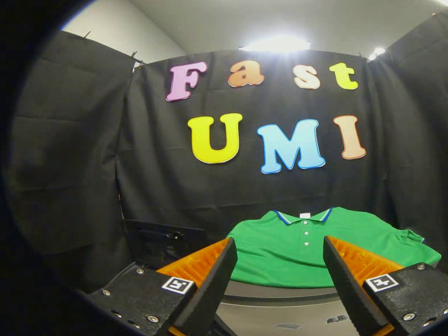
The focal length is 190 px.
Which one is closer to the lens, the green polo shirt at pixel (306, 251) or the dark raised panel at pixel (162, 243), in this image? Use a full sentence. Between the dark raised panel at pixel (162, 243) and the green polo shirt at pixel (306, 251), the nearer to the camera turns out to be the green polo shirt.
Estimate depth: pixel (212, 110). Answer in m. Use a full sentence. The camera is separated from pixel (212, 110) by 1.081 m.
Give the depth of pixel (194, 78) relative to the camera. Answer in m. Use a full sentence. In camera coordinates, pixel (194, 78) has a depth of 1.105 m.
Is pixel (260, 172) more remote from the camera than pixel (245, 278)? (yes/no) yes
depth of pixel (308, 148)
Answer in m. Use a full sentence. The scene depth at pixel (308, 148) is 0.920 m.
